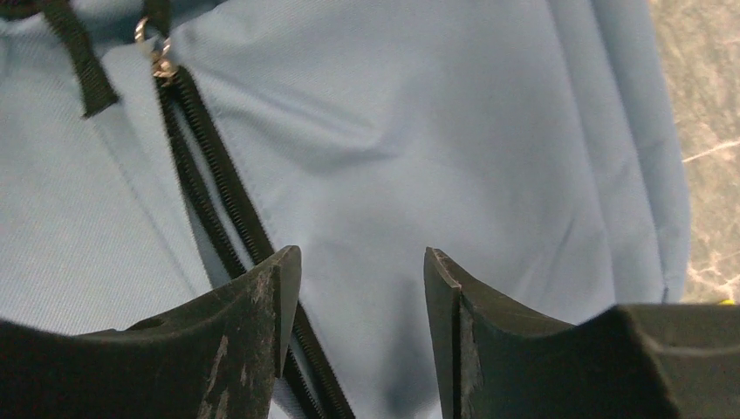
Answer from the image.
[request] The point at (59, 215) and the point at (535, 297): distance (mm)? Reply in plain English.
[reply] Roughly 205 mm.
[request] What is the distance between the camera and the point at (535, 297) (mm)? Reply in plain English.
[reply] 185 mm.
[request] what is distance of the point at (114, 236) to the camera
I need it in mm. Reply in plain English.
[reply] That's 147 mm.
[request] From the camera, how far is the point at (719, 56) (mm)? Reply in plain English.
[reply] That's 285 mm.
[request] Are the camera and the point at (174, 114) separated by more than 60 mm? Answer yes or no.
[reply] Yes
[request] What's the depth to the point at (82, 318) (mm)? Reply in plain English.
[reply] Approximately 152 mm.
